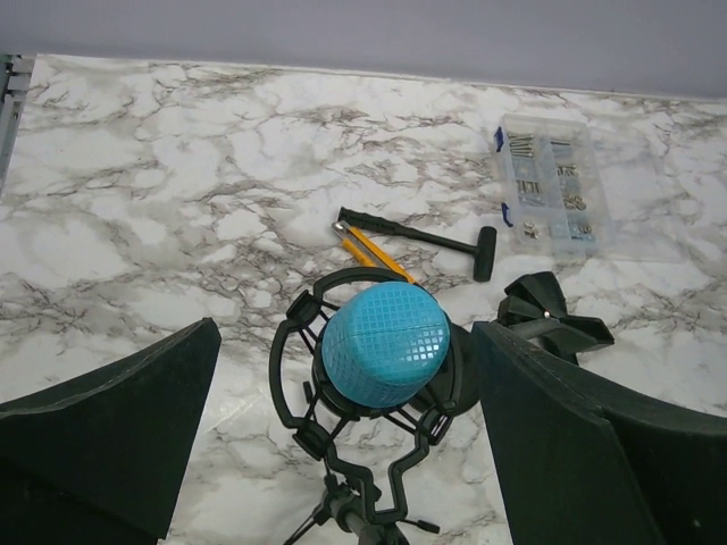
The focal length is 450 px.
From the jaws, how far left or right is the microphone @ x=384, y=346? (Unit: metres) right: 0.012 metres
